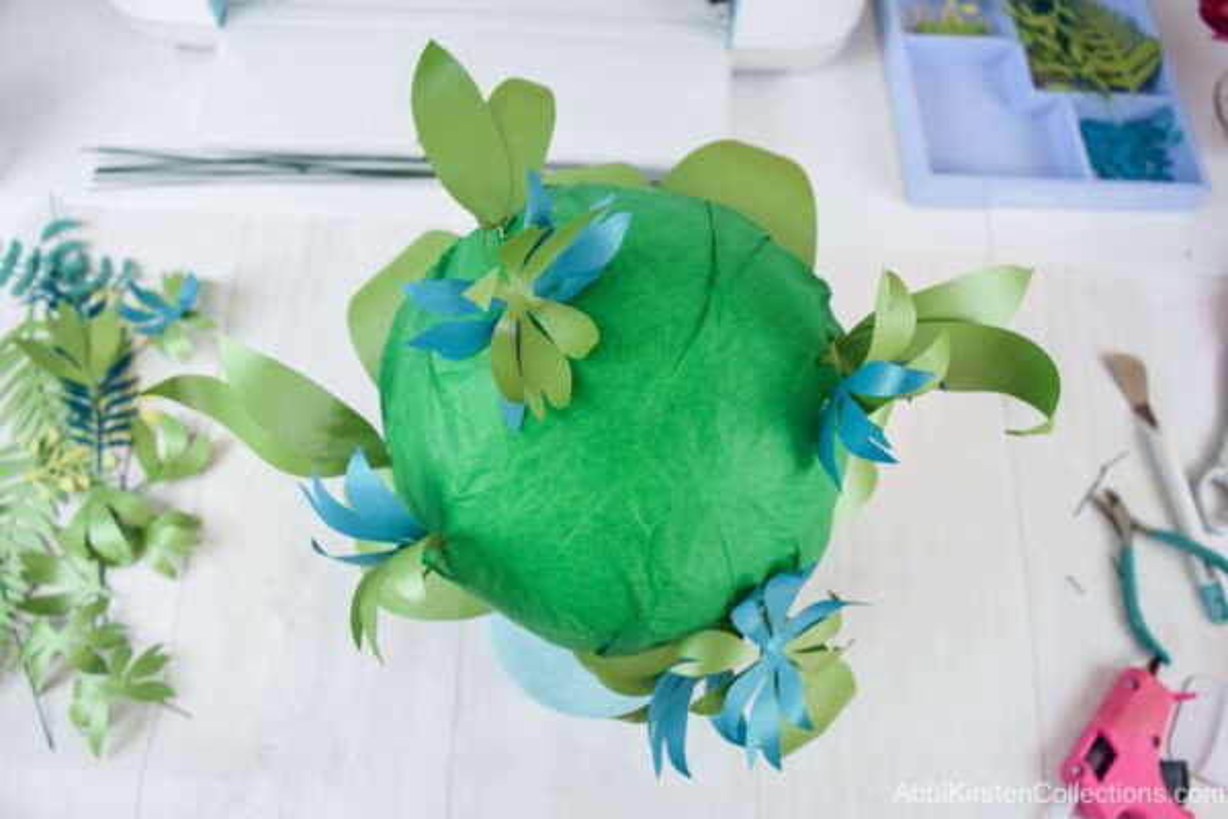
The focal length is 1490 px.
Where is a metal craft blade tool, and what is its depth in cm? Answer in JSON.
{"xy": [1169, 478], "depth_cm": 94.0}
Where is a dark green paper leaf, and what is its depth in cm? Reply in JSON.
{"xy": [461, 138], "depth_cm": 58.7}
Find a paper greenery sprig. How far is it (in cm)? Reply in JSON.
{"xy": [741, 676], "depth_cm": 61.2}
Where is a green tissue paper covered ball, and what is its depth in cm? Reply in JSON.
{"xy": [631, 435], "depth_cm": 56.9}
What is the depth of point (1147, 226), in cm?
105.4
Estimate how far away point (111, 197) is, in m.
1.025
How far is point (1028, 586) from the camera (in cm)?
92.2
